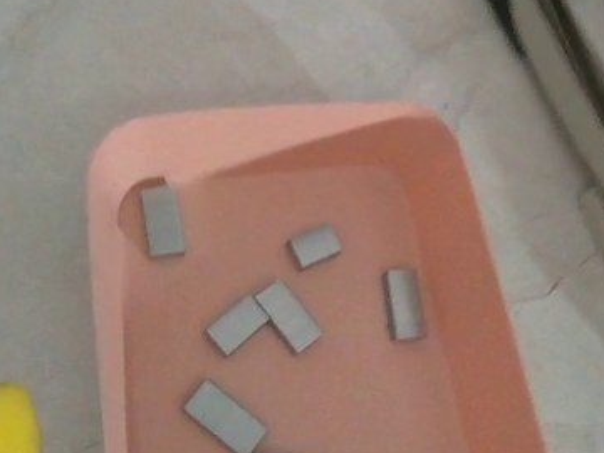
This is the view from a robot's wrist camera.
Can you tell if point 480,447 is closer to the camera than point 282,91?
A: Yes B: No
A
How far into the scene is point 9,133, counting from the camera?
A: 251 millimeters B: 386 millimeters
A
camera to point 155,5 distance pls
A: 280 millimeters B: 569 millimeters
A
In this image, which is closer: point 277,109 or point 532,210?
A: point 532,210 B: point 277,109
B
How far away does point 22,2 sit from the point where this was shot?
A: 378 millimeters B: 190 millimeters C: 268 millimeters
C
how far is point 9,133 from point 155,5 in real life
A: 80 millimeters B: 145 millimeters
A
